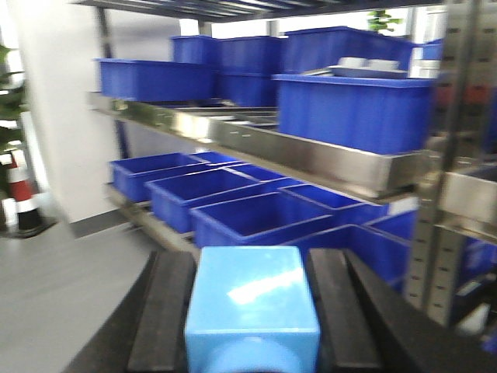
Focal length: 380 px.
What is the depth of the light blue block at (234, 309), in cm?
9.0
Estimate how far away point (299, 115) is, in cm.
100.2
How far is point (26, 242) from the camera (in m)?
2.48
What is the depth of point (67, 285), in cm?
200.8
